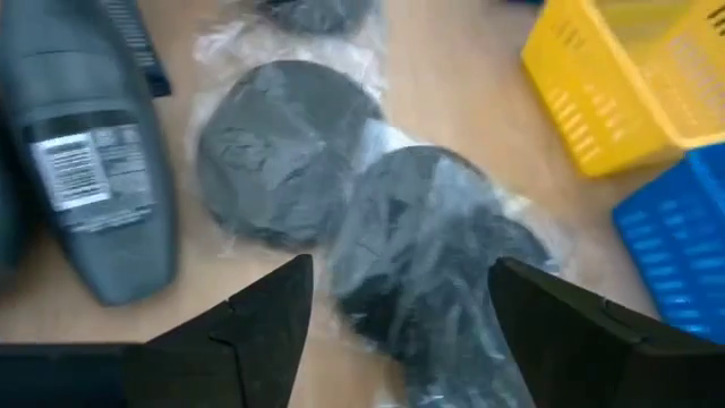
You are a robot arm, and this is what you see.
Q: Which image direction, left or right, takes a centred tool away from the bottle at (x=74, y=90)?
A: right
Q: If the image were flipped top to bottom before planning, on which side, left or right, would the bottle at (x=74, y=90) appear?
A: left
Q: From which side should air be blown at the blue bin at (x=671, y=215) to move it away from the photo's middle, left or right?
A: left
